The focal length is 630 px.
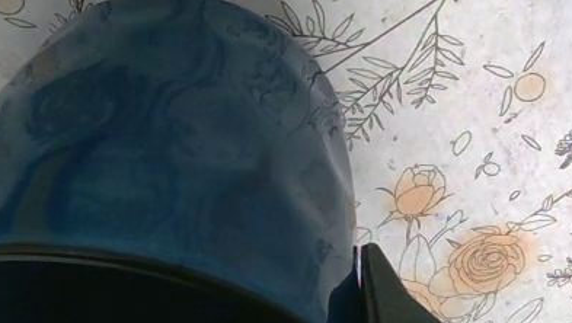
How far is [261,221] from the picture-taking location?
0.10m

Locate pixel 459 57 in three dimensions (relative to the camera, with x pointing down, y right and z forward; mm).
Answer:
(-29, 49, 173)

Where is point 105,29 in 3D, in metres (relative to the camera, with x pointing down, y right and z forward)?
(-0.027, -0.037, 0.133)

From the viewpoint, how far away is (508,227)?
20.1cm

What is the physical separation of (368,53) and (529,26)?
0.148 ft

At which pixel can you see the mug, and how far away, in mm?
(121, 179), 92 mm

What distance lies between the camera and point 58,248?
83 millimetres

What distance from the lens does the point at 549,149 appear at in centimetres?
18.7

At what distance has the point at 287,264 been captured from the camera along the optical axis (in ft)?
0.31

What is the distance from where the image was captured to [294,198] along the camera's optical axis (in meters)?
0.11

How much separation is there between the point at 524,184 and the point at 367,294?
108 mm

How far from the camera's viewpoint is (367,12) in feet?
0.55

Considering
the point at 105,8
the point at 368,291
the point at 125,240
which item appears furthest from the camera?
the point at 105,8

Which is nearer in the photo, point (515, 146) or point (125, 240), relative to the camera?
point (125, 240)

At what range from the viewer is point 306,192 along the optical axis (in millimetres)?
111

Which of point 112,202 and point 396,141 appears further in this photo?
point 396,141

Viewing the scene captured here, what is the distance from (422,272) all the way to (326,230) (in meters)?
0.11

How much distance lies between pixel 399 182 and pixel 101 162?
11.6cm
